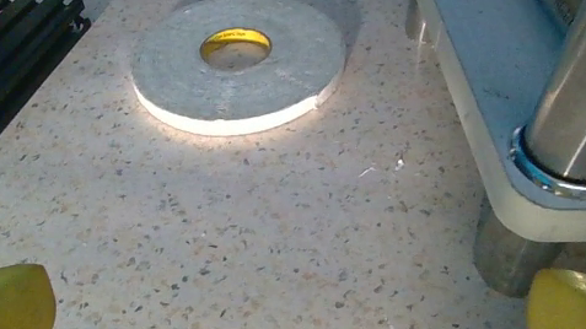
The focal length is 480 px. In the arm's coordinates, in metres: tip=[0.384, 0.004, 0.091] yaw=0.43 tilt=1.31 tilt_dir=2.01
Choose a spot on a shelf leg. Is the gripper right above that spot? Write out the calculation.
Shelf leg: at (507, 260)
Spot straight below the gripper: below the picture
Offset right in the picture ≈ 0.075 m
Offset up in the picture ≈ 0.045 m
Picture right, in the arm's axes = (cos(yaw), sin(yaw)) = (cos(0.43), sin(0.43)) = (0.909, 0.417)
Picture up, in the arm's axes = (-sin(yaw), cos(yaw)) = (-0.417, 0.909)
Move = offset right × picture right + offset up × picture up = 0.075 × (0.909, 0.417) + 0.045 × (-0.417, 0.909) = (0.049, 0.072) m
Goal = tip + move = (0.384, 0.004) + (0.049, 0.072) = (0.433, 0.076) m
Length of the move = √(0.049² + 0.072²) = 0.087 m
Lined up (within 0.02 m)? 0.087 ≥ 0.02, so no
